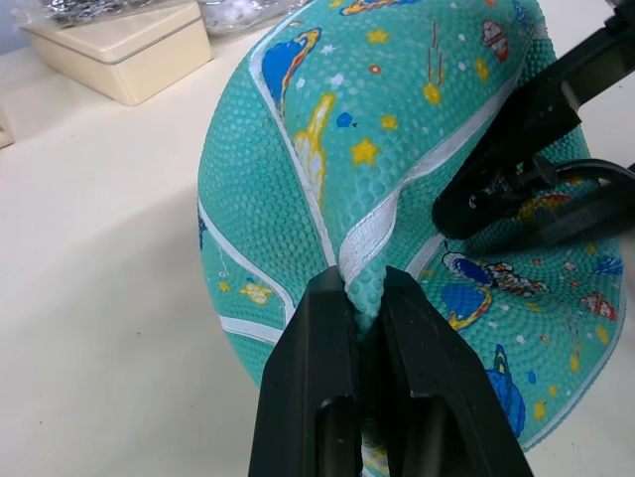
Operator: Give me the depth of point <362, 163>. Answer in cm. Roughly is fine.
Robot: 8
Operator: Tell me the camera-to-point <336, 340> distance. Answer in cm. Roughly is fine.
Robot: 6
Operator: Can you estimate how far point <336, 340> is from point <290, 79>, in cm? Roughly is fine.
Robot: 6
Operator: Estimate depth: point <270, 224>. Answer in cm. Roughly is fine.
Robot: 11
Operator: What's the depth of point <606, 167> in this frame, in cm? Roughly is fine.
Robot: 16
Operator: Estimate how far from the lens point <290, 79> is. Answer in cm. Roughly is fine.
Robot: 9
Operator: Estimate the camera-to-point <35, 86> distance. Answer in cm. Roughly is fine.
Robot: 40
